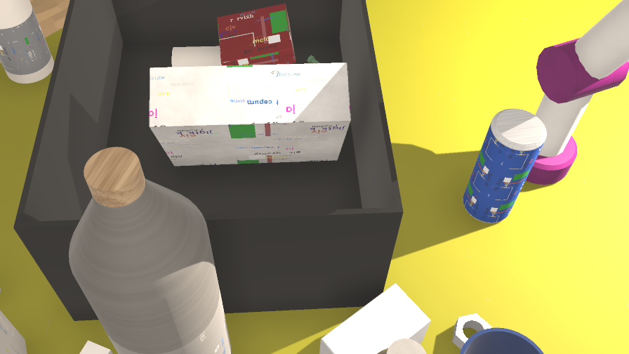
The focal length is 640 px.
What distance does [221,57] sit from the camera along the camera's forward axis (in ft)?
2.440

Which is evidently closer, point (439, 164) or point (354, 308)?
point (354, 308)

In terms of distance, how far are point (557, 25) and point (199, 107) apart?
0.566m

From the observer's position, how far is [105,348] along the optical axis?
59.8 centimetres

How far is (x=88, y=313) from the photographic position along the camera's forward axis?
61.5 centimetres

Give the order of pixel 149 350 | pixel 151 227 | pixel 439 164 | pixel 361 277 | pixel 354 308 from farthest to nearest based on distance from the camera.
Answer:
pixel 439 164 > pixel 354 308 > pixel 361 277 > pixel 149 350 > pixel 151 227

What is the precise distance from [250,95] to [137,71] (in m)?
0.280

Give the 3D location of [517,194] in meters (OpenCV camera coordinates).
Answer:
(0.212, 0.018, 0.671)

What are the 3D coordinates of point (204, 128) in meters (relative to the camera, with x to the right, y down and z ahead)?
(-0.104, -0.046, 0.610)

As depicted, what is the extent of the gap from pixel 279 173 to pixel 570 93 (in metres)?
0.318

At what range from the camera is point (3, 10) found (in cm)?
72.8

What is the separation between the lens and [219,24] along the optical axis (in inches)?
30.38

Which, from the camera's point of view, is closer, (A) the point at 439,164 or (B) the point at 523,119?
(B) the point at 523,119

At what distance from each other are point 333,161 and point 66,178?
29.5 centimetres

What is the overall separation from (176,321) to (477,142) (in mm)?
476

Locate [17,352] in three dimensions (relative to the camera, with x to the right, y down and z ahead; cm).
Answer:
(-26.5, 15.7, 57.4)

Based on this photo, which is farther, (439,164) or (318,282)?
(439,164)

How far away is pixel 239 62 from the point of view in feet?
2.442

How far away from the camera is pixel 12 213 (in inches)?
27.43

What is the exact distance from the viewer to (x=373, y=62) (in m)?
0.608

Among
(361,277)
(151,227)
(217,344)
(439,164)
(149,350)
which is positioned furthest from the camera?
(439,164)

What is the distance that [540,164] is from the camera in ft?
2.343

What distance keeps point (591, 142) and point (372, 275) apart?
366mm
